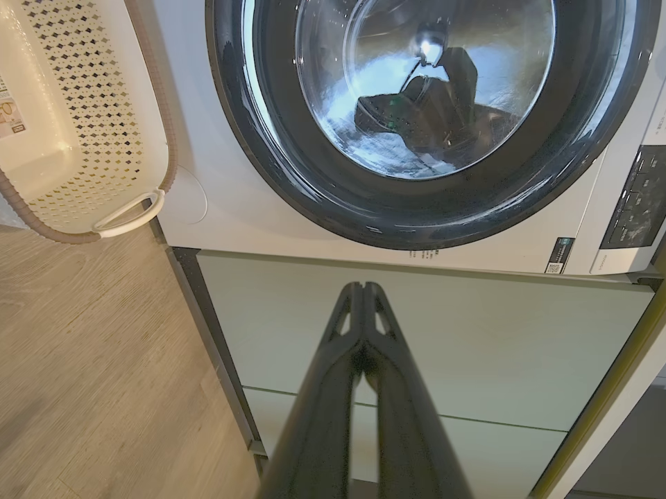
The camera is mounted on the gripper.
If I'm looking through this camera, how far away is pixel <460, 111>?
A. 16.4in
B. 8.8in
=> A
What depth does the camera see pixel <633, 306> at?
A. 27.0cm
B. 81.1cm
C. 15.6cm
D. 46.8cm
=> D
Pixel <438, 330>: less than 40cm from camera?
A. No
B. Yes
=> A
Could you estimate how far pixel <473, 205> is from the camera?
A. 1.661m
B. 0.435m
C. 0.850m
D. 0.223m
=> B
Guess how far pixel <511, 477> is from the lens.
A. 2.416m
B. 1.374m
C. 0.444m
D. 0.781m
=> D
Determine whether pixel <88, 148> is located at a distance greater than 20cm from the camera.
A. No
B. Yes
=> B
